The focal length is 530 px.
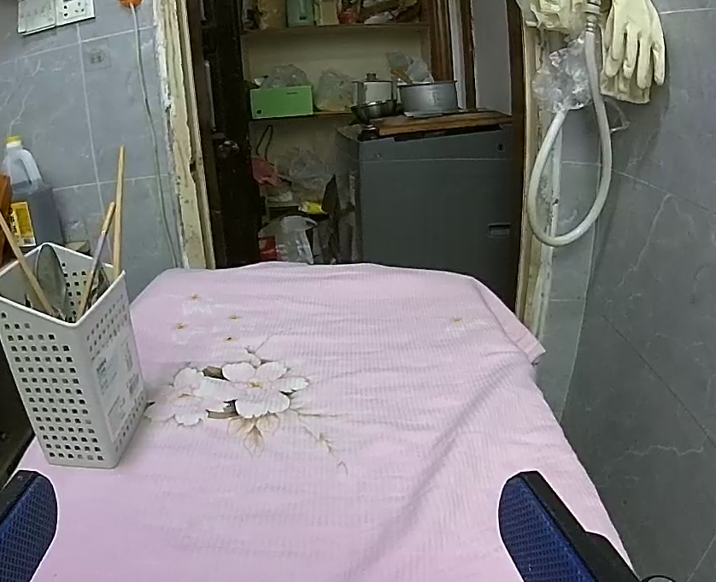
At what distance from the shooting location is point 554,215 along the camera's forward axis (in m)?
1.032

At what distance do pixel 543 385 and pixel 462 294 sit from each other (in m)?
0.606

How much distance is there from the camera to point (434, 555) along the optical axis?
314 millimetres

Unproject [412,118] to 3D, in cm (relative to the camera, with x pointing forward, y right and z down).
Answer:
(144.2, 16.5, -48.9)

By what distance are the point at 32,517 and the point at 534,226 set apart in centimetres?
92.9

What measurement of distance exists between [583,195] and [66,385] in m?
0.983

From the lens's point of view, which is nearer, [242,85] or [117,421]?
[117,421]

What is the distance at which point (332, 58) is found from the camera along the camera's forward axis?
2124 mm

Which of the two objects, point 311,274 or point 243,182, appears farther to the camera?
point 243,182

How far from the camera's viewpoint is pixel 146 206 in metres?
0.984

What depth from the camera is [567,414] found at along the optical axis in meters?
1.185

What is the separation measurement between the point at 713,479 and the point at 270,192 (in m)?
1.856

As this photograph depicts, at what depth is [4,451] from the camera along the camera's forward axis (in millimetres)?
889

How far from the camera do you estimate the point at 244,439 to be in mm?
426

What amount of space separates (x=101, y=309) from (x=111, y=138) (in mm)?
692

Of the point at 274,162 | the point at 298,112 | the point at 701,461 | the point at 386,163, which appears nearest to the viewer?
the point at 701,461

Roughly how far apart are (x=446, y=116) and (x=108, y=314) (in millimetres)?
1236

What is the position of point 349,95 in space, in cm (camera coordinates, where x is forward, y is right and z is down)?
(211.9, -1.8, -82.5)

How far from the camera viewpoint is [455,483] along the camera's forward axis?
1.238 feet

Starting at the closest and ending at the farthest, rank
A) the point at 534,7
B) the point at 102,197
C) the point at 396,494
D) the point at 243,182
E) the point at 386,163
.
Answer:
the point at 396,494
the point at 534,7
the point at 102,197
the point at 386,163
the point at 243,182

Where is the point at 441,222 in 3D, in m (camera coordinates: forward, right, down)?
(1.409, 0.228, -0.185)

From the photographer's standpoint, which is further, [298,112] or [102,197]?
[298,112]

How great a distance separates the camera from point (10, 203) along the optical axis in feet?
2.786
